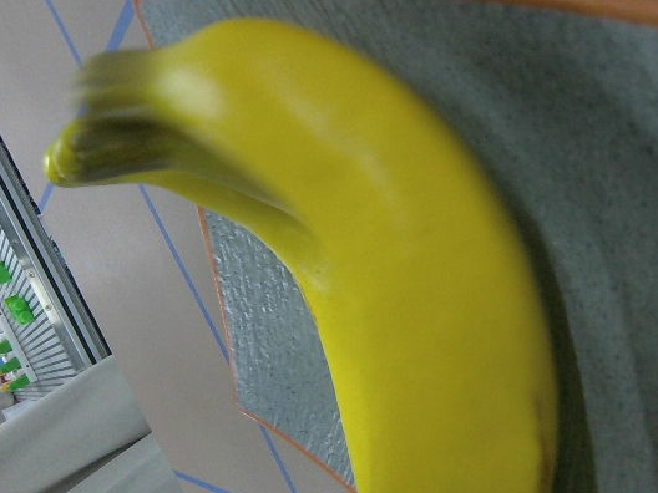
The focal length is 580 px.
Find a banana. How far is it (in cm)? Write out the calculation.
Pixel: (256, 117)
Edge pixels: (151, 51), (552, 470)
Apparent size = sqrt((552 - 151)^2 + (470 - 51)^2) = 580 px
Real size ≈ 11.8 cm
Depth = focal length * real size / apparent size = 580 * 11.8 / 580 = 11.8 cm
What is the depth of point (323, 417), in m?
0.251
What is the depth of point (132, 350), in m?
0.698
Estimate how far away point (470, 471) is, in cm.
10.5
